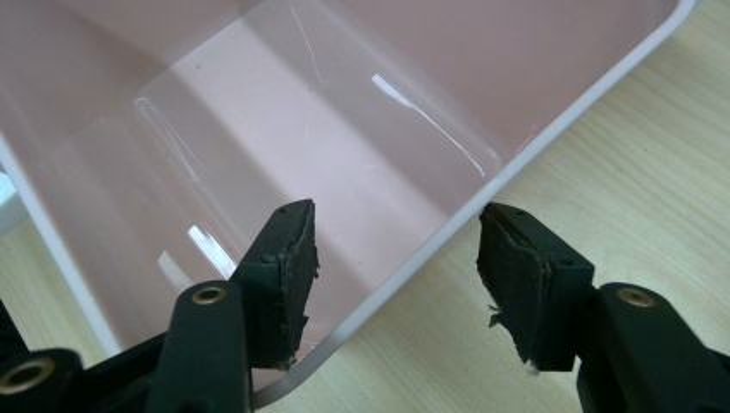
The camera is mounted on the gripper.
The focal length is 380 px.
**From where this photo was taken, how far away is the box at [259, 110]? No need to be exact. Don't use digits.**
Twenty-three centimetres

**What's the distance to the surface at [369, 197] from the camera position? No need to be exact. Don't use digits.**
Twenty-one centimetres

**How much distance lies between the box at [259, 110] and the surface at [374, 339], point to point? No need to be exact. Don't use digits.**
Fifteen centimetres

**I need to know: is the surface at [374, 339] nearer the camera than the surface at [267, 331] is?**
No

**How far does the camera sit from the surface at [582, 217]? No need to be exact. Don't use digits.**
Twenty centimetres

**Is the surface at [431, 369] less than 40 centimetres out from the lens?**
Yes

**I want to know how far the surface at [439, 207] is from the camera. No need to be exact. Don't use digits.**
Twenty centimetres

